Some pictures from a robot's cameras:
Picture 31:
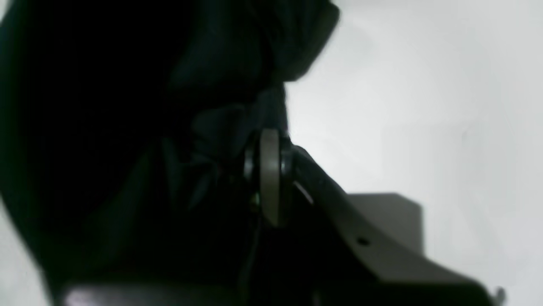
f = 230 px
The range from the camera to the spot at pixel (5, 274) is 185 millimetres.
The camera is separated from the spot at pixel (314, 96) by 175 millimetres.
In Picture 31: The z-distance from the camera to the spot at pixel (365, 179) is 164 millimetres.
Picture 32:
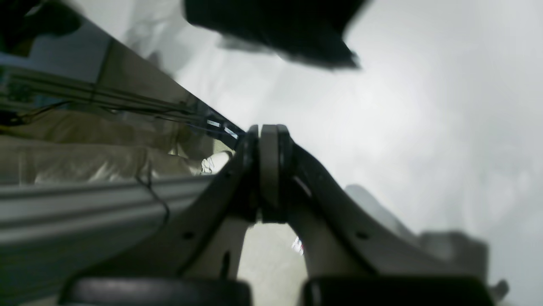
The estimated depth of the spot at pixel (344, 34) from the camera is 273 millimetres.
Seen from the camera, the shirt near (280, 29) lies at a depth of 306 millimetres.
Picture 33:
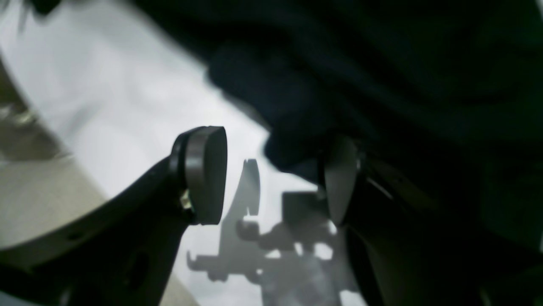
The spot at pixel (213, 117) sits 215 millimetres from the camera.
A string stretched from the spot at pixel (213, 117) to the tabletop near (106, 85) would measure 115 millimetres.
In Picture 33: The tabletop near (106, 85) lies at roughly 228 millimetres from the camera.
